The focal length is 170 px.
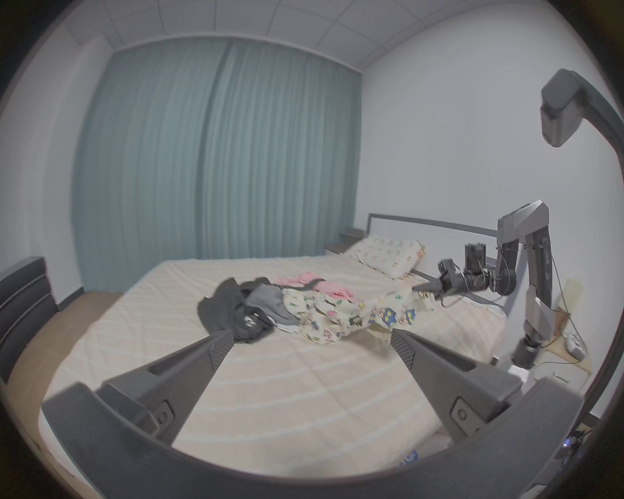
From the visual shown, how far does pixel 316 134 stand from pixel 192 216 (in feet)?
4.99

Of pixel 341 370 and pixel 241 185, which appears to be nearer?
pixel 341 370

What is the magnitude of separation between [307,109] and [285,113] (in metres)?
0.27

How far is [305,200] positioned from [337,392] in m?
1.69

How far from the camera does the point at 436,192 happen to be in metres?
1.08

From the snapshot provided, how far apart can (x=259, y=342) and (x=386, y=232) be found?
4.798ft

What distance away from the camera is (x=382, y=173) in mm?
1598

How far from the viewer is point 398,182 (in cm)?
142.1

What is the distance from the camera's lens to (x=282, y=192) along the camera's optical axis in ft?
5.42

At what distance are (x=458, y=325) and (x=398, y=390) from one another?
0.50 m

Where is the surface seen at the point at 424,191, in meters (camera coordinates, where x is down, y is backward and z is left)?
(-0.470, -1.183, -0.936)

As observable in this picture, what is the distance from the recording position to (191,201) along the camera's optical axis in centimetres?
131.6

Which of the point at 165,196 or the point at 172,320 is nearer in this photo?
the point at 172,320

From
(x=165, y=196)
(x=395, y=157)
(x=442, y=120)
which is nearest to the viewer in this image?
(x=442, y=120)

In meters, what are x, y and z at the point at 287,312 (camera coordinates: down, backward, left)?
(0.238, -0.608, 0.090)

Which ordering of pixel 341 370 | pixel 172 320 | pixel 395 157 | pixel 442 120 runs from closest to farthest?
pixel 341 370
pixel 172 320
pixel 442 120
pixel 395 157

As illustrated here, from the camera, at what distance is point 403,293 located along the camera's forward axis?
14.98 inches

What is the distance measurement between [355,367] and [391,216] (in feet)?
4.62

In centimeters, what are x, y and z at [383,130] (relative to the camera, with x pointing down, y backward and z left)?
(-128.0, -150.7, -77.9)

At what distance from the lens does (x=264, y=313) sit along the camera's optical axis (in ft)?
1.88

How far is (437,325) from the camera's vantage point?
0.59 metres

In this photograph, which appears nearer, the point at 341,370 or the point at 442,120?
the point at 341,370

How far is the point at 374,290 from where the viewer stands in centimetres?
93.5
